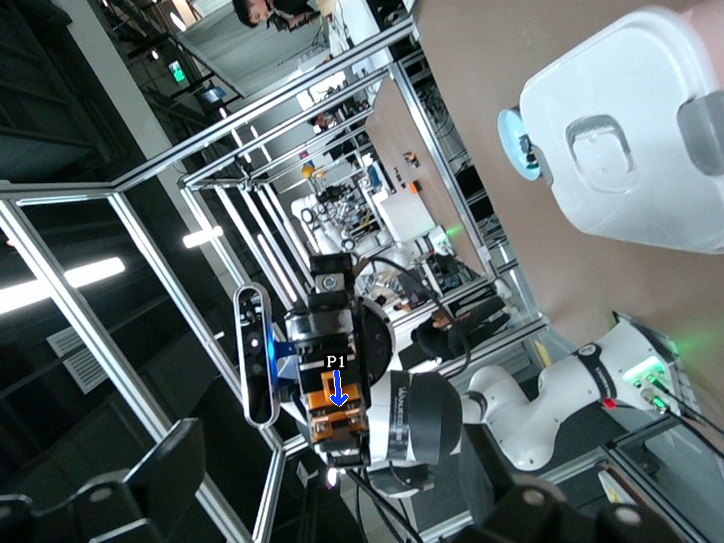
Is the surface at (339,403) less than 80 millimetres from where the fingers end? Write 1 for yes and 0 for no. 1
